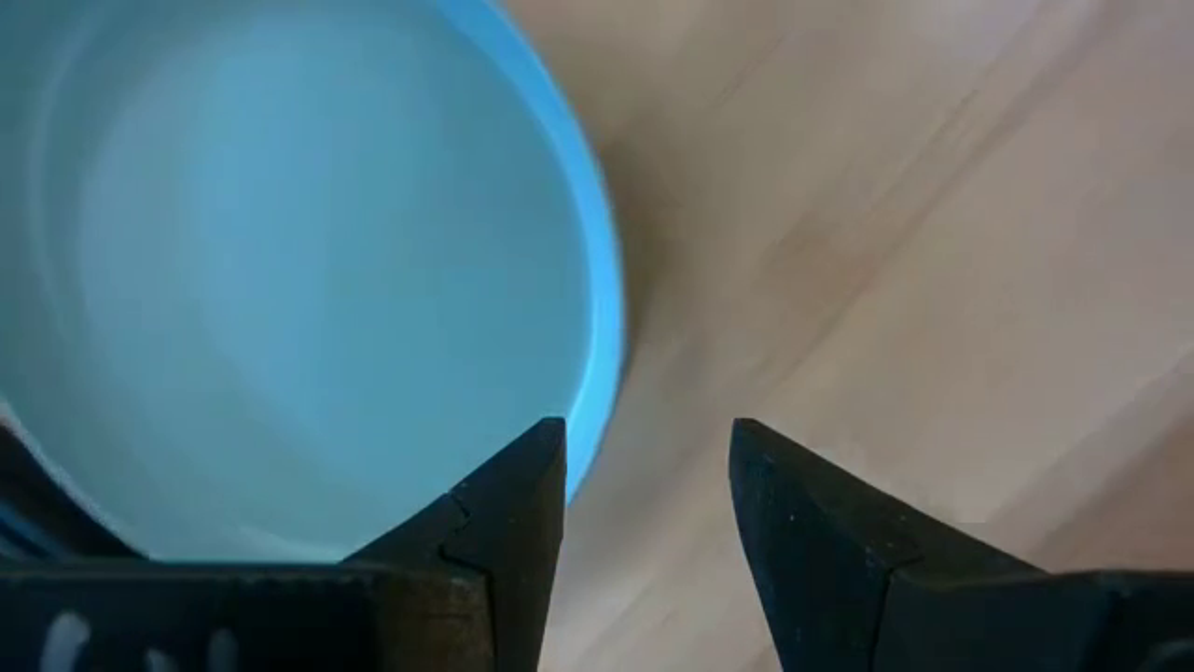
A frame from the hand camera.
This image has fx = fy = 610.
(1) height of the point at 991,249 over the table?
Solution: 0 mm
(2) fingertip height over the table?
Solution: 49 mm
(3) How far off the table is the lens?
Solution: 148 mm
